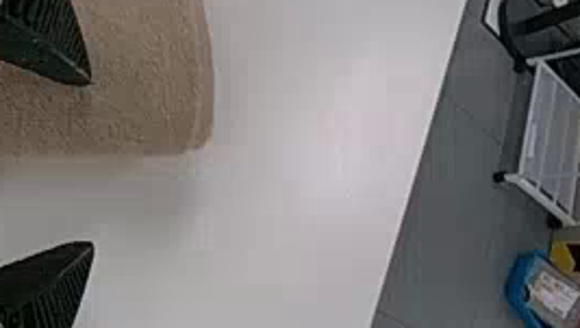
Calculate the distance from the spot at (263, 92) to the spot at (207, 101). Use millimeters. 94 millimeters
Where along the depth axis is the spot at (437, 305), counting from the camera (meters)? 1.563 meters
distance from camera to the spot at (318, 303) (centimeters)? 30.8 centimeters
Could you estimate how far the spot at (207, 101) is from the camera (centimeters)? 21.6 centimeters
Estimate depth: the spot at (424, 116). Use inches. 15.1 inches
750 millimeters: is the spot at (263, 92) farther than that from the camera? nope
